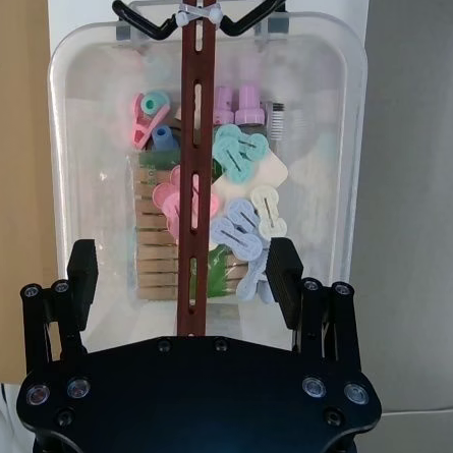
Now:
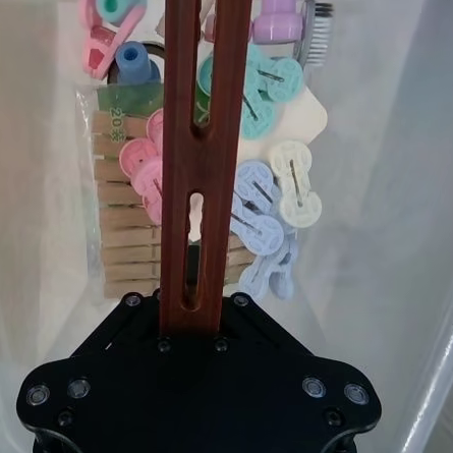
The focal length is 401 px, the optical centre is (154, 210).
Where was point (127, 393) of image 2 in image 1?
on the gripper
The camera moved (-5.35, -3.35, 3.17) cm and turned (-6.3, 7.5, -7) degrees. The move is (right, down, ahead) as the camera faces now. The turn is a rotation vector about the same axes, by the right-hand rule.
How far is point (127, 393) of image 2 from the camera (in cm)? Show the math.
Same point in image 1: it moves with the camera, so can't triangulate
Depth by eye ≈ 10.9 cm
